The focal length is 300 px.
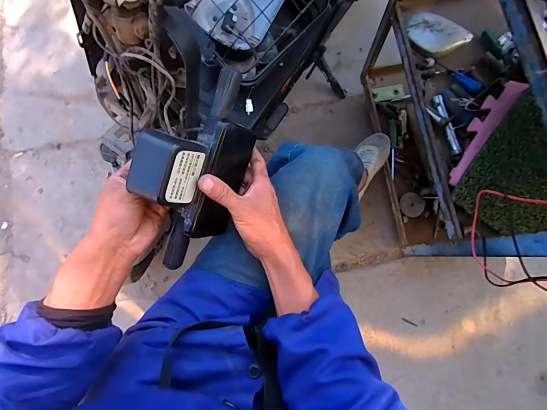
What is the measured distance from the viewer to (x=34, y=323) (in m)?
0.315

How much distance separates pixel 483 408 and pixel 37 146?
175.8cm

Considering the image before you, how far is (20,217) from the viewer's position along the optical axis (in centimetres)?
110.5

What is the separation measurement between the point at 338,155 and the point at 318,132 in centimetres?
69.0

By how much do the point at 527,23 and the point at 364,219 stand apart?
2.278ft

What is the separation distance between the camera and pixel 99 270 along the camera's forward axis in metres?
0.348

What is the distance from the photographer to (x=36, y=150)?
114.7 cm

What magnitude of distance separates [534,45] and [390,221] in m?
0.679

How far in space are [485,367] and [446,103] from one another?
80.3cm

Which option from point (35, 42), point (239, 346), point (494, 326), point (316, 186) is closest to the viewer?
point (239, 346)

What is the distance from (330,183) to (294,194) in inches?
2.08

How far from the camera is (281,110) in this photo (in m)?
0.884

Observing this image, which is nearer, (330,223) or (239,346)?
(239,346)

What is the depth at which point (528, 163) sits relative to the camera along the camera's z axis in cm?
59.6

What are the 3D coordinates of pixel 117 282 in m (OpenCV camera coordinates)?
(-0.190, 0.095, 0.367)

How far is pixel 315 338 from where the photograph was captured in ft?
1.075

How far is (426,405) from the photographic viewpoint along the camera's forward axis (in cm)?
90.7

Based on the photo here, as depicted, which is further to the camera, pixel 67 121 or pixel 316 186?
pixel 67 121

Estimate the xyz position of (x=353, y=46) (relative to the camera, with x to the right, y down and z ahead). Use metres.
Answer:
(0.306, -0.605, 1.147)

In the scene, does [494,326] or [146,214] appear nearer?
[146,214]

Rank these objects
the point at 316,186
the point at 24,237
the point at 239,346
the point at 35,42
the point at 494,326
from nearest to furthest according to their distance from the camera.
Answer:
the point at 239,346 < the point at 316,186 < the point at 494,326 < the point at 24,237 < the point at 35,42

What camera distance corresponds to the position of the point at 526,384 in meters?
0.901

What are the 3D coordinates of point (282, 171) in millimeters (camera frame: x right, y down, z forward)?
(14, -52, 463)
